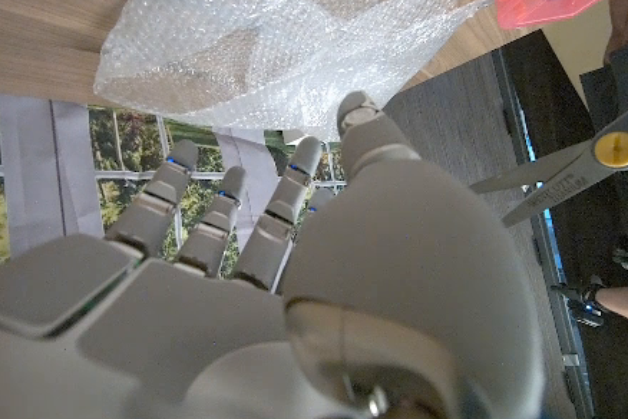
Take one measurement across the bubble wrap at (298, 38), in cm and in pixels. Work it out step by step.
Actual size ≈ 40.6 cm
Opposite edges: (108, 38), (448, 38)
Size in pixels = 448 - 108 = 340 px
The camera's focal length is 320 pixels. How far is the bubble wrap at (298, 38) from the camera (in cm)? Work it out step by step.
Distance from the camera = focal length * actual size / size in pixels = 320 * 40.6 / 340 = 38.2 cm
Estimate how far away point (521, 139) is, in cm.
157.0
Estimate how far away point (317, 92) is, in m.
0.478
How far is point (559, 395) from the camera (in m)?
1.617
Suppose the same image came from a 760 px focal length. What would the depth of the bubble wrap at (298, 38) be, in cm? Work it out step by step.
Distance from the camera = focal length * actual size / size in pixels = 760 * 40.6 / 340 = 90.8 cm
